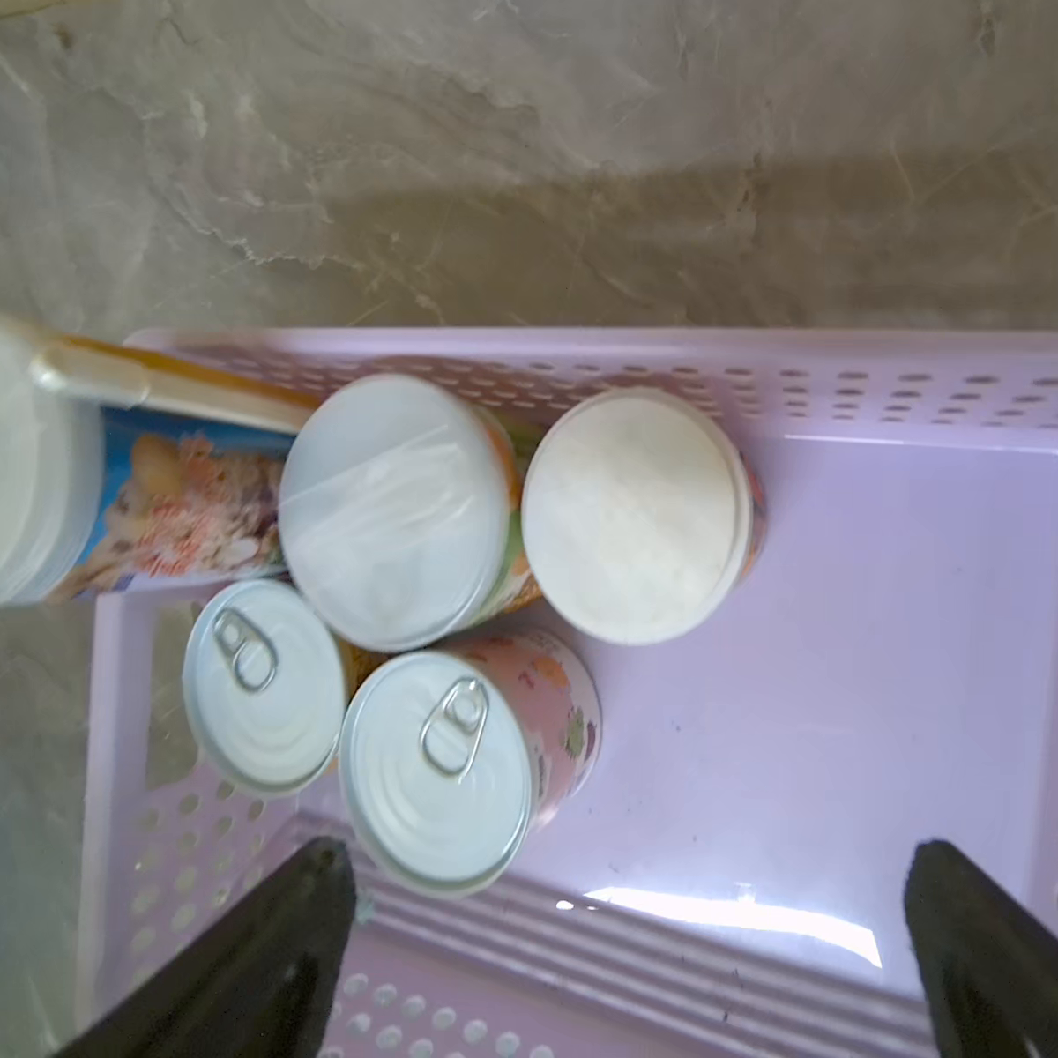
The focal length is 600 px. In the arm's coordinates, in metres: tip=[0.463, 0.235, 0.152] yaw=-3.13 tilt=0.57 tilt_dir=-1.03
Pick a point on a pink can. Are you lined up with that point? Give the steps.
Pink can: pixel (473, 725)
Spot straight below the gripper: (728, 680)
Offset right in the image: about -0.076 m
Offset up in the image: about -0.007 m
Image right, in the arm's axes = (cos(yaw), sin(yaw)) = (cos(-3.13), sin(-3.13)) = (-1.000, -0.012)
Image up, in the arm's axes = (-sin(yaw), cos(yaw)) = (0.012, -1.000)
Move = offset right * image right + offset up * image up = -0.076 * (-1.000, -0.012) + (-0.007) * (0.012, -1.000) = (0.076, 0.008) m
Target = tip + move = (0.463, 0.235) + (0.076, 0.008) = (0.539, 0.243) m
Length of the move = sqrt(0.076^2 + 0.008^2) = 0.076 m
Lined up (within 0.02 m)? 0.076 >= 0.02, so no
